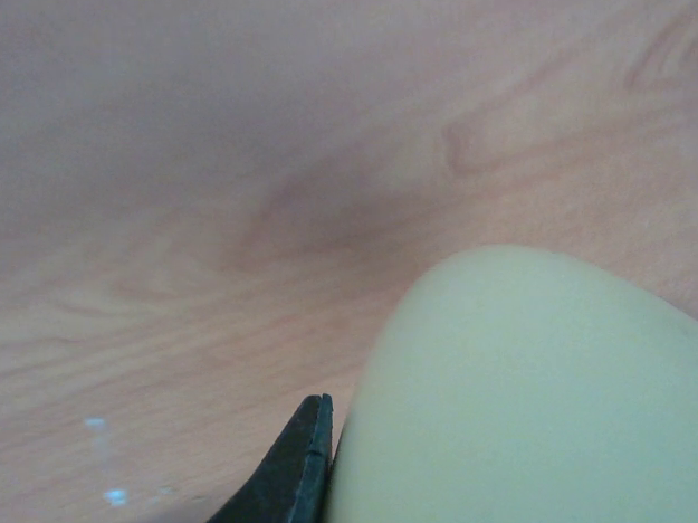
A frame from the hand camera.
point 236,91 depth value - 0.199 m.
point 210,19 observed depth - 0.199 m.
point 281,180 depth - 0.198 m.
